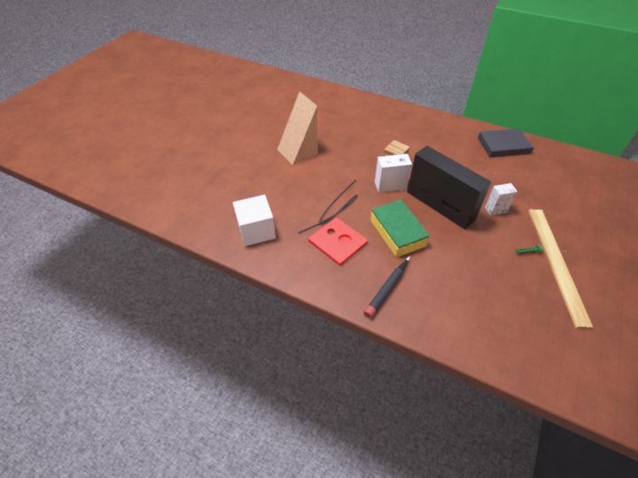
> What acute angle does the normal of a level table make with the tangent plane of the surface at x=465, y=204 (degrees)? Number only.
0
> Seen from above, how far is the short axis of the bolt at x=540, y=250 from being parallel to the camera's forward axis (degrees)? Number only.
7
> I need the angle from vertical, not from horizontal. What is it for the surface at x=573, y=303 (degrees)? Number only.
89
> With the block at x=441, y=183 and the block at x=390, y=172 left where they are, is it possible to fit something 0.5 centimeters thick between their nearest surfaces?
Yep
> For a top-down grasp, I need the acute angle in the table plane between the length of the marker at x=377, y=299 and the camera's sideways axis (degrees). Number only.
54
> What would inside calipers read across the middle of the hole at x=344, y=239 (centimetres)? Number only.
2.5
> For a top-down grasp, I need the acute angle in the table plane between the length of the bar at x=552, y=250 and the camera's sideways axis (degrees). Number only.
88
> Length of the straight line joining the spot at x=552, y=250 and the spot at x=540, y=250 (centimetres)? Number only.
2.8
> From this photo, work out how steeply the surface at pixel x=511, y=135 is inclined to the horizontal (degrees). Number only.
0
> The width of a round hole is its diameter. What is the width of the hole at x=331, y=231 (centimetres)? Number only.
1.6
